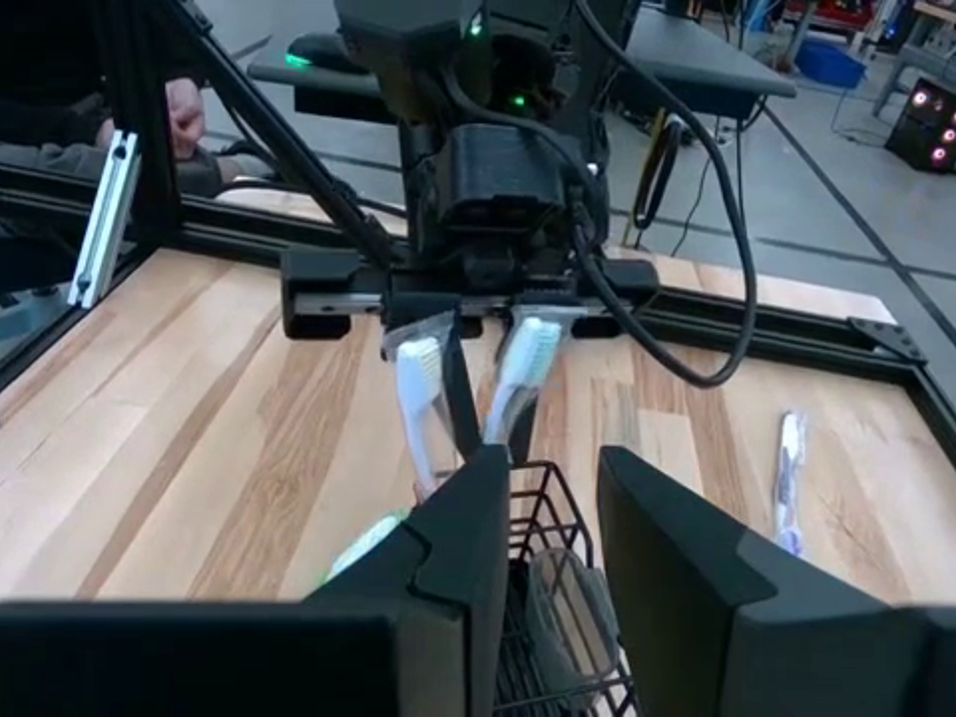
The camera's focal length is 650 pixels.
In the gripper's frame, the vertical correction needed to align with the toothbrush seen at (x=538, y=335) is 34 millimetres down.
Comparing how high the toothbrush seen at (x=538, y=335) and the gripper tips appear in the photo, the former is higher.
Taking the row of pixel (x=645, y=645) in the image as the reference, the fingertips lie above it.
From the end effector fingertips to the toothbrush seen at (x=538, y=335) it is 182 millimetres.
